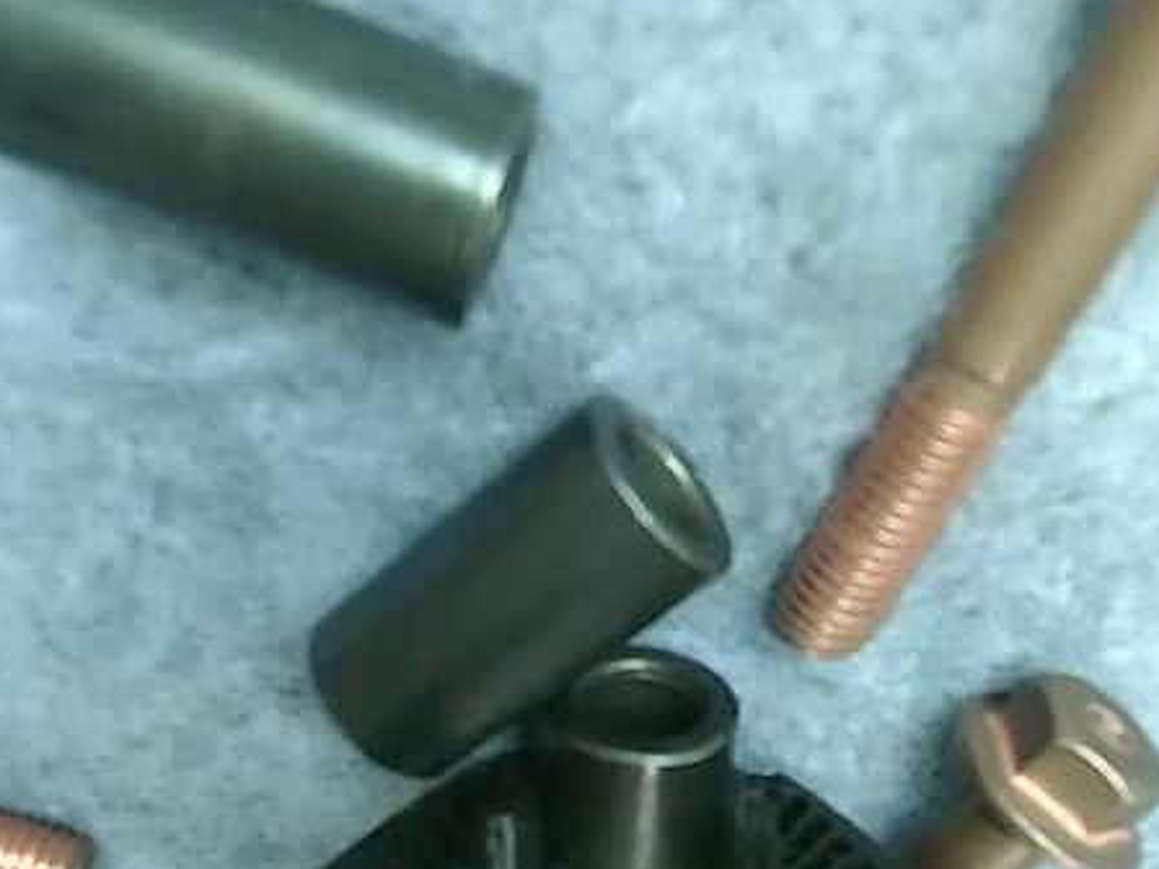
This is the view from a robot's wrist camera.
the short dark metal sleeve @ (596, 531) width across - 17 millimetres
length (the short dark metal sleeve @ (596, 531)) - 37 millimetres
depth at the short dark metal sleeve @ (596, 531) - 90 millimetres
